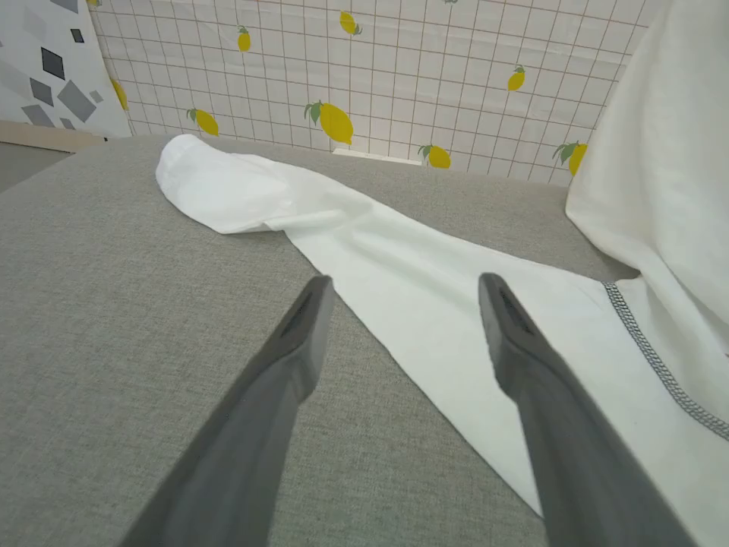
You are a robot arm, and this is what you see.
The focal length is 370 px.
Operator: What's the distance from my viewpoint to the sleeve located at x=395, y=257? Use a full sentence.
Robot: The sleeve located at x=395, y=257 has a depth from the camera of 9.9 in.
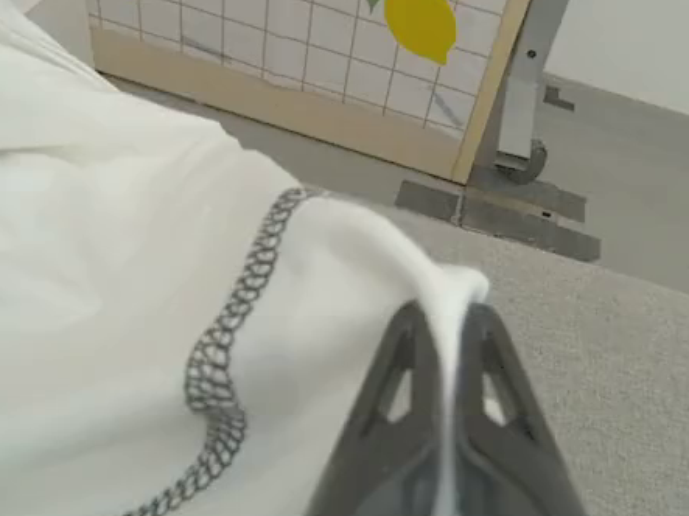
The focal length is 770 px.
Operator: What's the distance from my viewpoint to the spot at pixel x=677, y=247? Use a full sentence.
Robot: The spot at pixel x=677, y=247 has a depth from the camera of 36.9 in.
